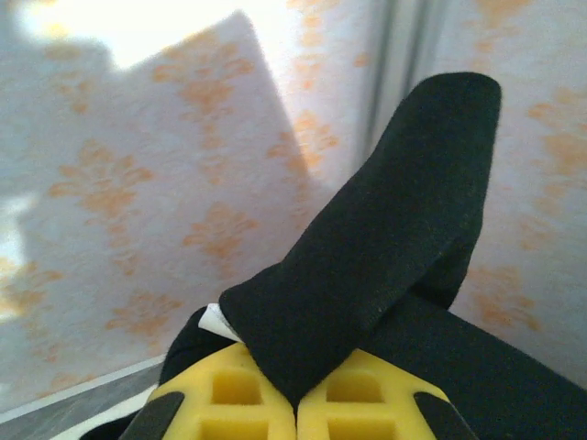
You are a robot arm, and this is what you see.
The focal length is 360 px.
Please tell me whether the surface at (304, 71) or the surface at (237, 247) is farther from the camera.
=> the surface at (237, 247)
Please tell me whether the surface at (299, 16) or the surface at (121, 41) is farther from the camera.
=> the surface at (299, 16)
Please tell me whether the surface at (27, 243) or the surface at (255, 255) is farther from the camera.
=> the surface at (255, 255)
How far from the camera would you say the surface at (205, 395) is?
=> 6.2 cm
